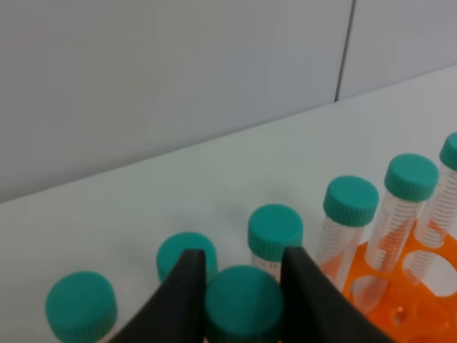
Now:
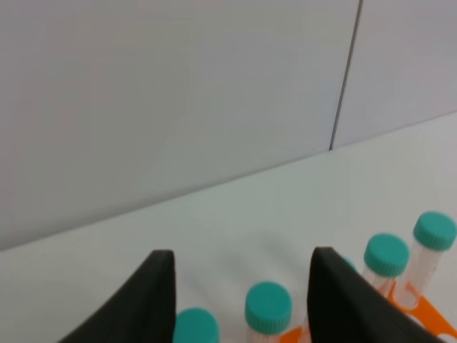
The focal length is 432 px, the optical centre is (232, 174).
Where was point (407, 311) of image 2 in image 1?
[431, 251]
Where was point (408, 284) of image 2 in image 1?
[431, 221]
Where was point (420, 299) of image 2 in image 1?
[446, 236]
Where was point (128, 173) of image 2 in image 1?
[116, 122]
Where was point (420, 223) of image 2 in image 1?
[447, 143]
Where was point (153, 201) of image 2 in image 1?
[147, 156]
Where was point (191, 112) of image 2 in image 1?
[183, 52]
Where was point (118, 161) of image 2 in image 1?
[105, 108]
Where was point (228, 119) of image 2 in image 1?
[224, 62]
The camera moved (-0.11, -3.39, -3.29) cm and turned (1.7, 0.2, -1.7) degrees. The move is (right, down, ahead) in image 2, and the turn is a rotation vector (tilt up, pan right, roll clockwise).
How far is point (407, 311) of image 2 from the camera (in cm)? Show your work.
In image 1: (431, 251)
Lens distortion: small
With the camera's turn undone = (431, 251) rotated by (-1.7, -0.2, 1.7) degrees = (428, 270)
Disparity in y = 270 − 311 = -41 px
Pixels from centre = 270 − 174 = 96 px
Depth = (focal length × move down − pixels from centre × move ahead) / disparity = (432 × (-3.39) − 96 × (-3.29)) / (-41) = (-1464.48 − (-315.84)) / (-41) = -1148.64 / (-41) = 28.0 cm
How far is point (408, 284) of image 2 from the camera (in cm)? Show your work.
In image 1: (431, 221)
Lens distortion: small
With the camera's turn undone = (431, 221) rotated by (-1.7, -0.2, 1.7) degrees = (428, 240)
Disparity in y = 240 − 284 = -44 px
Pixels from centre = 240 − 174 = 66 px
Depth = (focal length × move down − pixels from centre × move ahead) / disparity = (432 × (-3.39) − 66 × (-3.29)) / (-44) = (-1464.48 − (-217.14)) / (-44) = -1247.34 / (-44) = 28.3 cm
